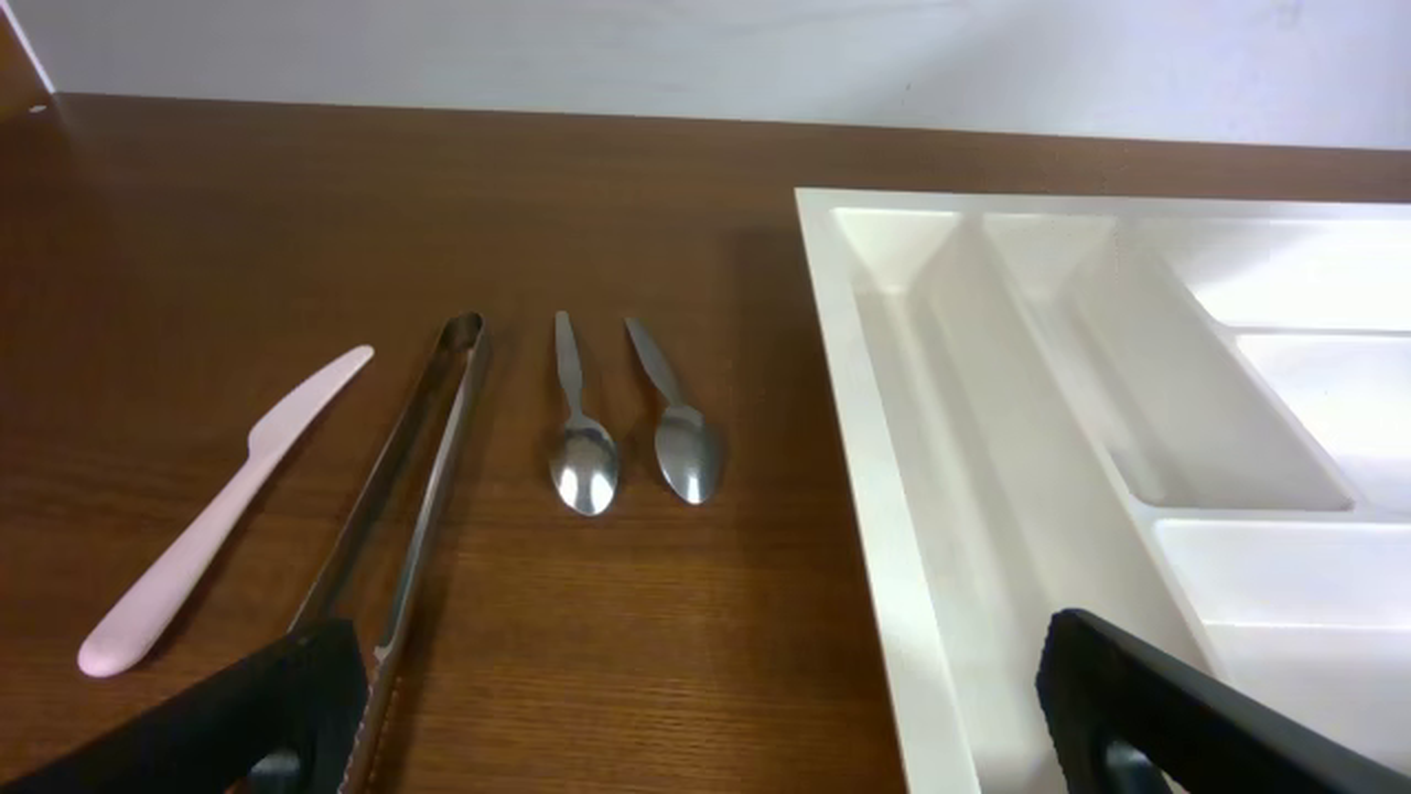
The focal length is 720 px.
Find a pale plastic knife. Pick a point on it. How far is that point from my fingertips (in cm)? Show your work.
Where the fingertips would meet: at (701, 652), depth: about 9.5 cm
Pale plastic knife: at (128, 629), depth: about 23.9 cm
Forward = object depth - fingertip depth = 23.9 - 9.5 = 14.4 cm
Right of the fingertips: about -19.5 cm
Down from the fingertips: about 4.4 cm
Straight-line distance = sqrt(forward^2 + right^2 + down^2) = sqrt(14.4^2 + (-19.5)^2 + 4.4^2) = 24.6 cm
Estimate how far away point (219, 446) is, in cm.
30.7
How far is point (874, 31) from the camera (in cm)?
54.0
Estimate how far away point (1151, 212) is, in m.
0.39
